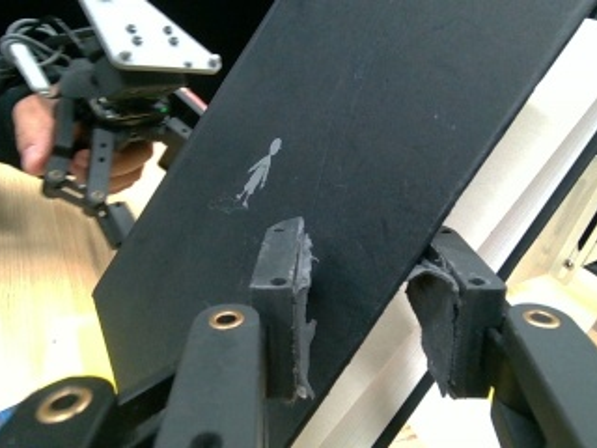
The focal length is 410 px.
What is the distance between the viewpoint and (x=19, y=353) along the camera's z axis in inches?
10.50

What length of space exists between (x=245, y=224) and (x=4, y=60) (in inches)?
9.29

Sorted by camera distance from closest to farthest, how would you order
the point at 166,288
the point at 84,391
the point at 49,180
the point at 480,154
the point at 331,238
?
1. the point at 84,391
2. the point at 480,154
3. the point at 331,238
4. the point at 166,288
5. the point at 49,180

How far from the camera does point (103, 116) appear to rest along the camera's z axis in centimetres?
24.4

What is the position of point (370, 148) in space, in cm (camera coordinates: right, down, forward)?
(2.0, -2.1, 11.0)

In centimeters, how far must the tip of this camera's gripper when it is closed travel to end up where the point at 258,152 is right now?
7.4

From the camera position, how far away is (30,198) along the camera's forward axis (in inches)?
16.21

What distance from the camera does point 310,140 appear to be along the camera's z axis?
0.140 metres

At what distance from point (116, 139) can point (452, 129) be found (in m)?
0.219

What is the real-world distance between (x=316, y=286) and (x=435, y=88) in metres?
0.058

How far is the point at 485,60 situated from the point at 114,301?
202mm

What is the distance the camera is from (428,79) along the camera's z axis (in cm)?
10.0

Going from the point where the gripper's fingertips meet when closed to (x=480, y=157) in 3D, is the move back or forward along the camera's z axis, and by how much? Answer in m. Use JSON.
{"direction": "back", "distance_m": 0.028}

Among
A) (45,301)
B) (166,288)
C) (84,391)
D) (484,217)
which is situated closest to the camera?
(84,391)

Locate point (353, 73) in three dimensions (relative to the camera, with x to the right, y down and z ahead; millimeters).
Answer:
(18, -50, 133)

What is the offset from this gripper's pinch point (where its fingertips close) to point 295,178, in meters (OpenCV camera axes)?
(-0.017, -0.022, 0.027)

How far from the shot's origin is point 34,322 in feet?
0.949

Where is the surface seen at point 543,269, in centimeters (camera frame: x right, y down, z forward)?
(24.9, 4.6, 39.4)

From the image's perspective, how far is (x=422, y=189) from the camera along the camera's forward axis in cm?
9.0

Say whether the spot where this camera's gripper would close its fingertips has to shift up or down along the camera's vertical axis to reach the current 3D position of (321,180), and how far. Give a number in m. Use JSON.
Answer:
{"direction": "up", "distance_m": 0.020}

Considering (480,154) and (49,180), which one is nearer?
(480,154)

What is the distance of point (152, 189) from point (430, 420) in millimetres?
362

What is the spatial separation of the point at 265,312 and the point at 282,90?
0.120 m

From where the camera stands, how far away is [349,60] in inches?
5.44

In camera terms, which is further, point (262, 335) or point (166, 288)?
point (166, 288)

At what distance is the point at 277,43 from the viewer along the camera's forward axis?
0.182 m

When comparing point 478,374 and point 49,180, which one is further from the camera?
point 49,180
